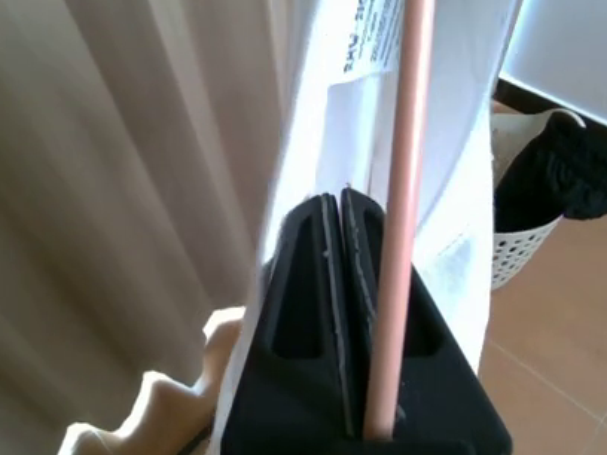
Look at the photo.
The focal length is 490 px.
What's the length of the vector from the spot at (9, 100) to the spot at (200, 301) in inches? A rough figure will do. As the crow flies, the spot at (9, 100) to the spot at (200, 301) is 27 inches.
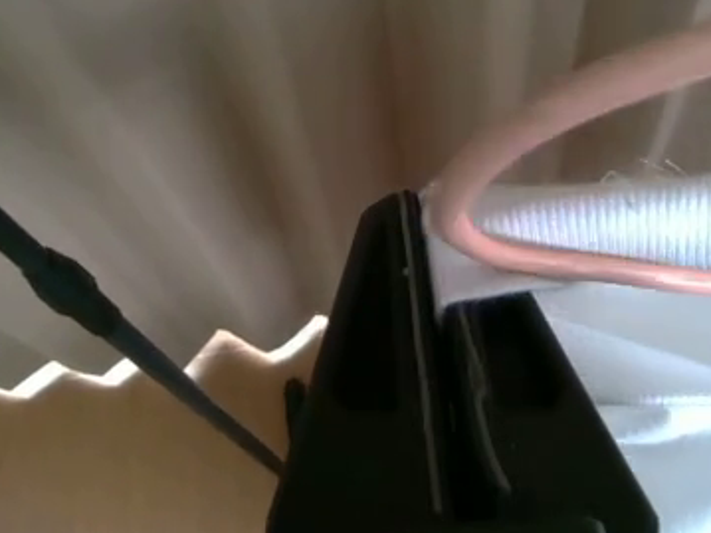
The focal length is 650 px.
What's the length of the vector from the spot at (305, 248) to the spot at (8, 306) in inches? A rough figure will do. As the crow flies, the spot at (305, 248) to the spot at (8, 306) is 19 inches.
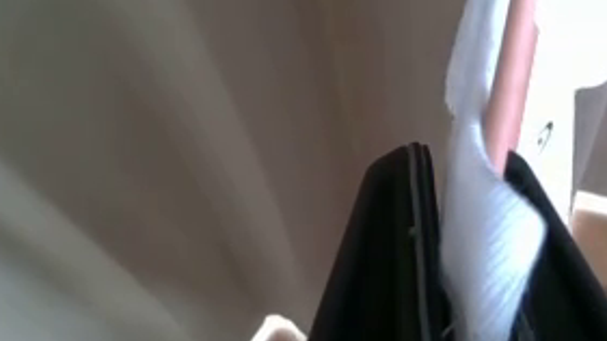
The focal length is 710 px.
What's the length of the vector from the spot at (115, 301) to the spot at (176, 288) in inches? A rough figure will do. As the crow flies, the spot at (115, 301) to the spot at (176, 288) is 3 inches.
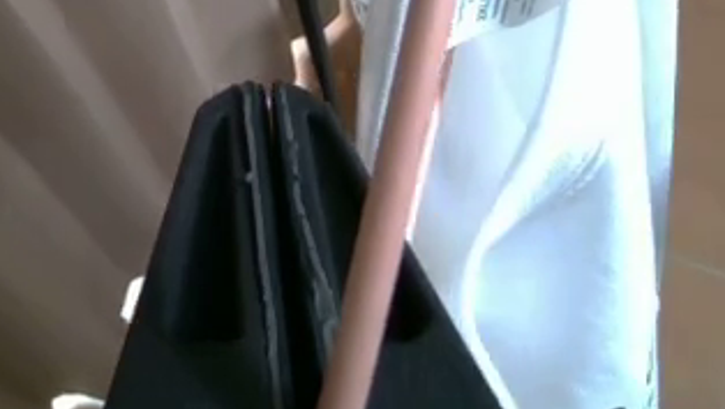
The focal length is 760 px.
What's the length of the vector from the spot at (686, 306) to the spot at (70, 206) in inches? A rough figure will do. As the crow flies, the spot at (686, 306) to the spot at (70, 206) is 35 inches.
